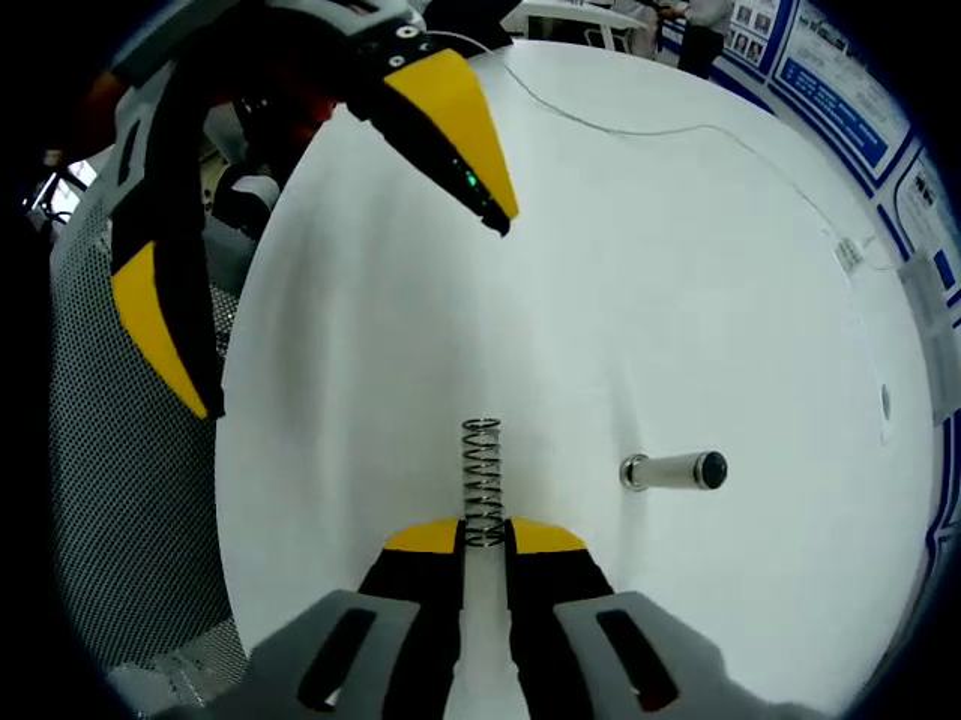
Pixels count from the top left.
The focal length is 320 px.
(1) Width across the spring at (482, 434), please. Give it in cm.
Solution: 1.5 cm.
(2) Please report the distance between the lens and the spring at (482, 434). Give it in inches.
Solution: 5.2 in.
